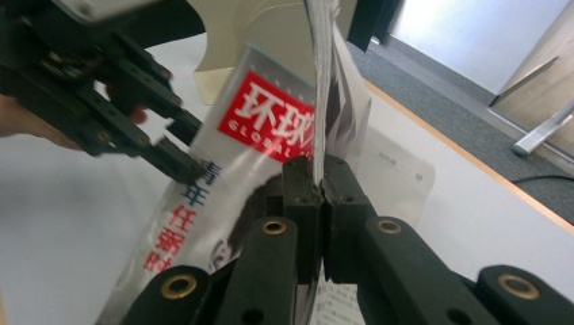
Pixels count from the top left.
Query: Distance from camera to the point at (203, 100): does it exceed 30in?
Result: no
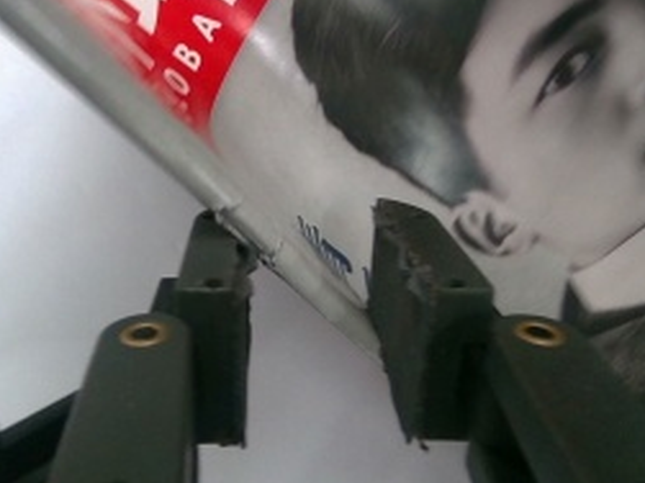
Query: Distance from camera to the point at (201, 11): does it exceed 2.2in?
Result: yes
